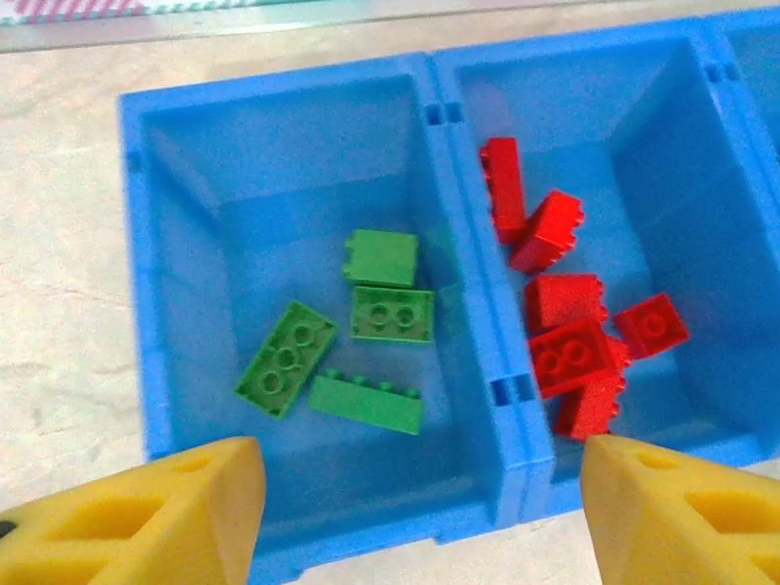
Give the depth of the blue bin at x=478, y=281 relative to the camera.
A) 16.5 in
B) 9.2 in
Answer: B)
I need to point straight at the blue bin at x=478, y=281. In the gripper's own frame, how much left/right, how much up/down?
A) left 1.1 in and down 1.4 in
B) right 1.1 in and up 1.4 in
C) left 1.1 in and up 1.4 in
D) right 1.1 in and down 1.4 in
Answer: D)
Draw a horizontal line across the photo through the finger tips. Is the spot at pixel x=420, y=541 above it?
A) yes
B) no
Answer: B)
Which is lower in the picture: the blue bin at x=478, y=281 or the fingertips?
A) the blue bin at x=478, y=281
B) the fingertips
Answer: B)
